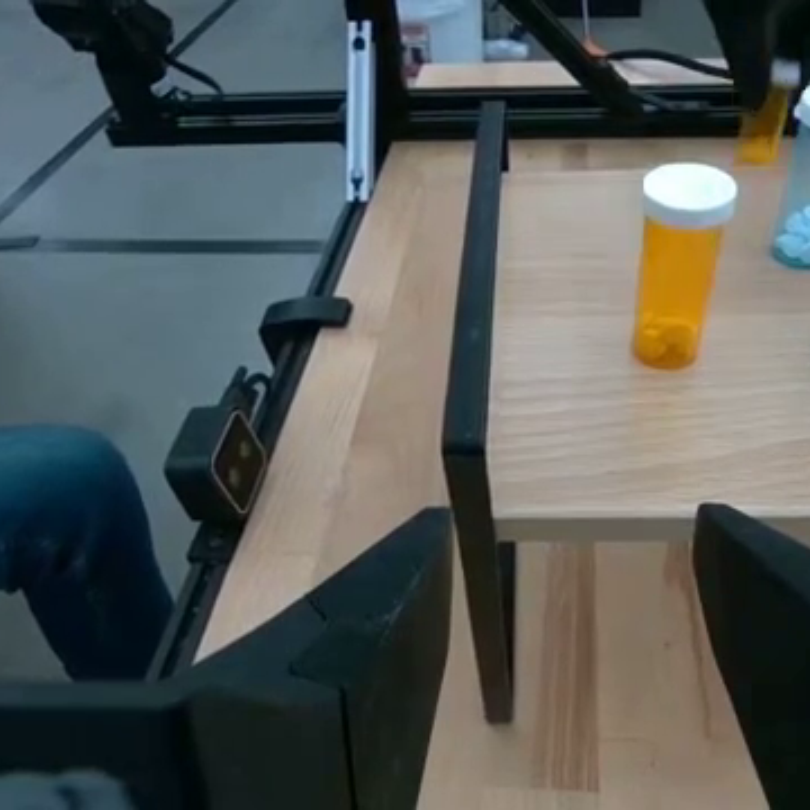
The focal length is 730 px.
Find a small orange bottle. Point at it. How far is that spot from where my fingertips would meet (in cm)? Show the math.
Where the fingertips would meet: pixel (575, 532), depth ≈ 10.9 cm
Small orange bottle: pixel (691, 192), depth ≈ 20.4 cm
Forward = object depth − fingertip depth = 20.4 − 10.9 = 9.5 cm
Right of the fingertips ≈ 4.2 cm
Down from the fingertips ≈ -7.9 cm
Distance = √(forward² + right² + down²) = √(9.5² + 4.2² + (-7.9)²) = 13.0 cm
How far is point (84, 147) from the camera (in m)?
2.541
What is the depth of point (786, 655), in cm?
7.8
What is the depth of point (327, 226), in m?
2.089
